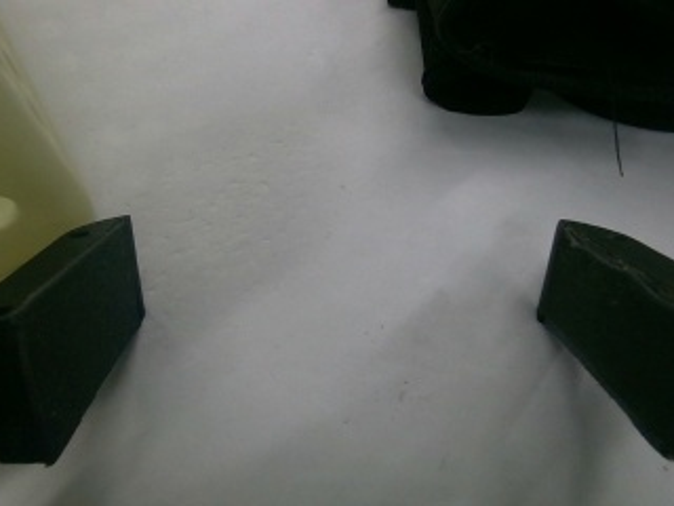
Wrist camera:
How far does the camera sit from the spot at pixel [13, 443] in cm? -> Roughly 6.0 cm.
Check whether the distance from the camera to the spot at pixel [72, 106] exceeds 20 cm. Answer yes or no. -> No.
Tell me which of the spot at pixel [599, 157] and the spot at pixel [601, 403] is more distant from the lens. -> The spot at pixel [599, 157].
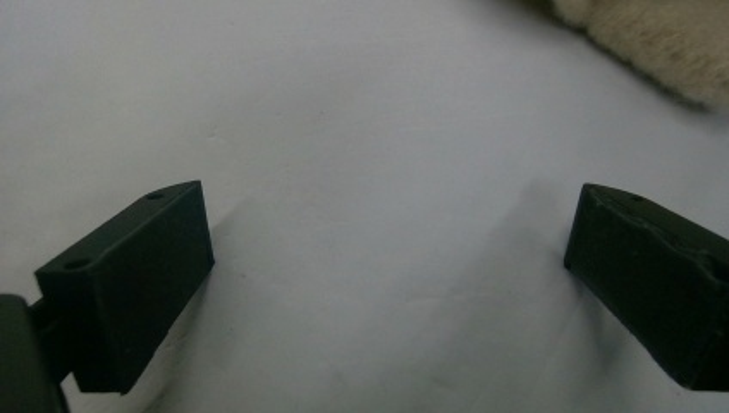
How far does the camera sit from the spot at pixel [571, 362] in cm? -> Roughly 8.8 cm.
Check whether the distance from the camera to the spot at pixel [396, 310] exceeds 20 cm. Answer yes or no. -> No.
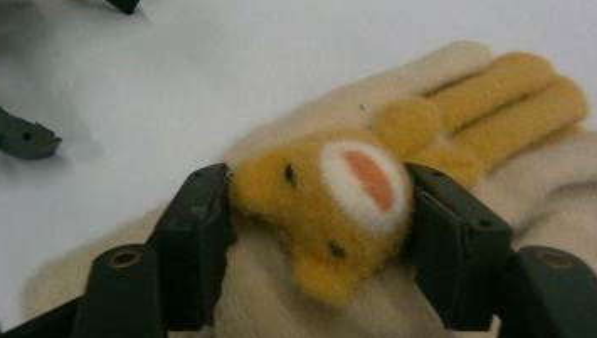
How far does the camera sit from the spot at pixel [316, 285] in cm? -> Roughly 8.9 cm.
Check whether the distance from the camera to the spot at pixel [453, 234] exceeds 6 cm. Answer yes or no. -> Yes.
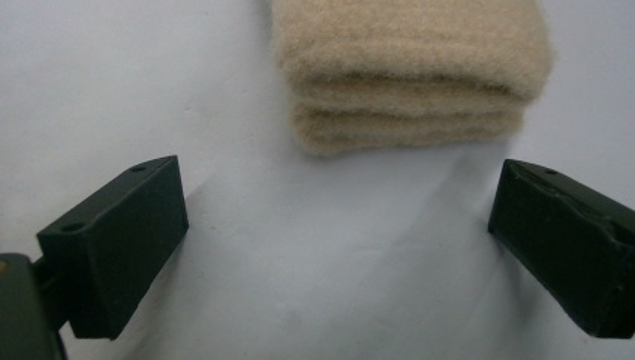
How far does the camera sit from the spot at pixel [527, 345] in cm? -> Roughly 8.5 cm.
Check whether the distance from the camera to the spot at pixel [474, 60] exceeds 3 cm. Answer yes or no. -> Yes.
